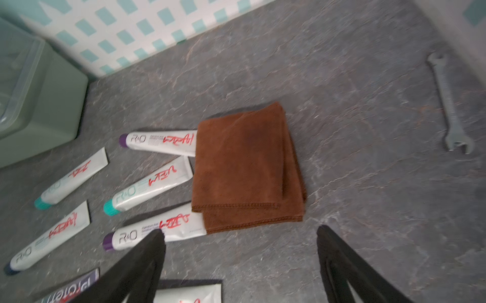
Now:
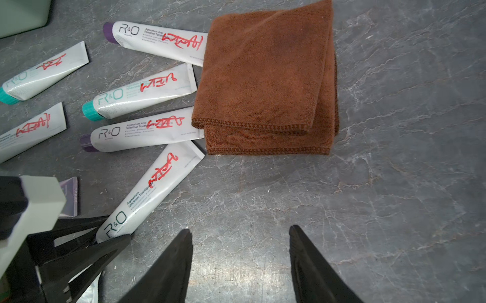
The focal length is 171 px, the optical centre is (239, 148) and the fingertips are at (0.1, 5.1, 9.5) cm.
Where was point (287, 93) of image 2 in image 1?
[260, 175]
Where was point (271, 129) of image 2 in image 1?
[253, 206]
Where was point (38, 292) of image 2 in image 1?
out of view
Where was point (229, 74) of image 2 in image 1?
[215, 165]
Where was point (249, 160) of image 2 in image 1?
[242, 232]
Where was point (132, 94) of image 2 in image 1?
[143, 189]
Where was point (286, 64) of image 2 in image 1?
[255, 152]
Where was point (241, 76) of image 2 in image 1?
[224, 165]
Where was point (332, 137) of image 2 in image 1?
[302, 205]
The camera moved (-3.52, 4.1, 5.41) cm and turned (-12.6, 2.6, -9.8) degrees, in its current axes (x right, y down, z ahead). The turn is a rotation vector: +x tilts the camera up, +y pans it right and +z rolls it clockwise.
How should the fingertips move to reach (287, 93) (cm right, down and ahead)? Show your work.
In image 1: (260, 175)
Lens distortion: small, but non-square pixels can throw off triangulation
Depth ≈ 17.8 cm
Right of the camera ≈ 5.1 cm
Down from the camera ≈ -5.4 cm
From the fingertips = (right, down, depth) - fingertips = (5.1, -5.4, 17.8) - (0.1, 5.1, 9.5) = (5.0, -10.5, 8.3) cm
Would closing now pinch that exact spot? no
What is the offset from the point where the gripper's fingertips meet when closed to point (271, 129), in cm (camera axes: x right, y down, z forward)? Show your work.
In image 1: (253, 206)
Lens distortion: small, but non-square pixels can throw off triangulation
Depth ≈ 17.9 cm
Right of the camera = (x - centre x) · depth / focal length = (271 - 239) · 17.9 / 171 = 3.3 cm
Down from the camera = (y - centre y) · depth / focal length = (129 - 148) · 17.9 / 171 = -2.0 cm
From the fingertips = (right, down, depth) - fingertips = (3.3, -2.0, 17.9) - (0.1, 5.1, 9.5) = (3.2, -7.1, 8.4) cm
Would closing now pinch that exact spot? no
